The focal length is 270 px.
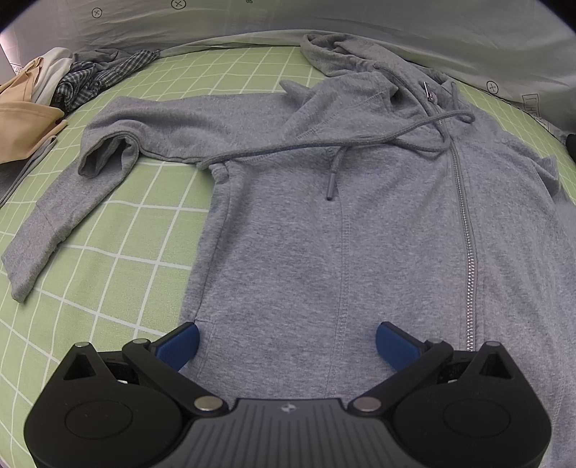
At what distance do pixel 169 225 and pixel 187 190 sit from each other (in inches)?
1.30

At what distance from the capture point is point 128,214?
0.623 feet

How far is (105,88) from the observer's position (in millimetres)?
312

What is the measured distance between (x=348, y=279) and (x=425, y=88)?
267 millimetres

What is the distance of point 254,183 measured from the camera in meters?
0.185

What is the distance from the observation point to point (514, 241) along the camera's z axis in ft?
0.545

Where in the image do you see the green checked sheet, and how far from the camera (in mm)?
(118, 252), 175 mm

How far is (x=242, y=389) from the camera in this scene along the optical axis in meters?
0.131

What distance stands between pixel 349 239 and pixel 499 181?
17.8 cm

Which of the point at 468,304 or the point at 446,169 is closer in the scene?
the point at 468,304

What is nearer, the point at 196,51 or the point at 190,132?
the point at 190,132

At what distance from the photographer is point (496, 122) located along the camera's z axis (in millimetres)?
230

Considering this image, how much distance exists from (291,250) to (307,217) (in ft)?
0.089

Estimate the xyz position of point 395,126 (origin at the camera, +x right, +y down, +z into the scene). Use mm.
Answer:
(101, -125, 212)

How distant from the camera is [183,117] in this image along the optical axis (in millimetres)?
209

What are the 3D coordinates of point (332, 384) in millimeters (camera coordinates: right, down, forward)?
(24, 64, 131)

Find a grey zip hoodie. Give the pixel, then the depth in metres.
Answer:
[324,223], 0.177 metres

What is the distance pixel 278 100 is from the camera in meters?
0.253
